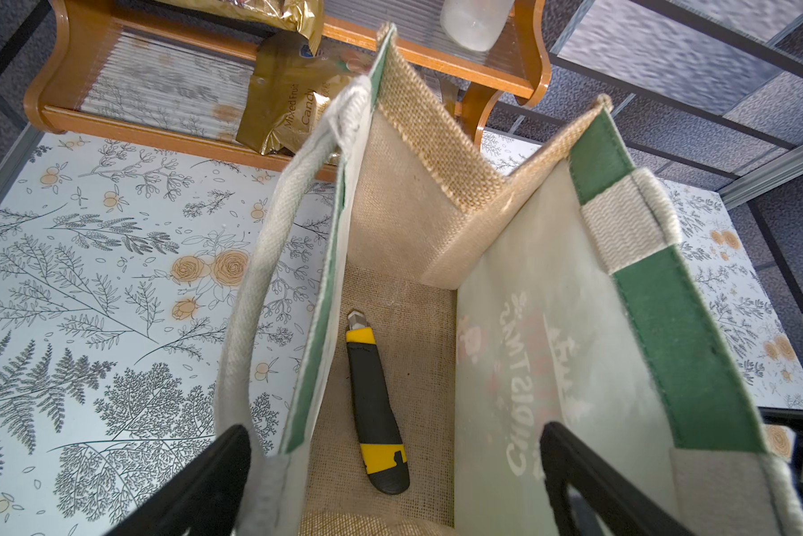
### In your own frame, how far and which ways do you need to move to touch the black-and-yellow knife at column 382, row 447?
The fingertips need to go 0.3 inches left, 6.7 inches down and 4.3 inches forward.

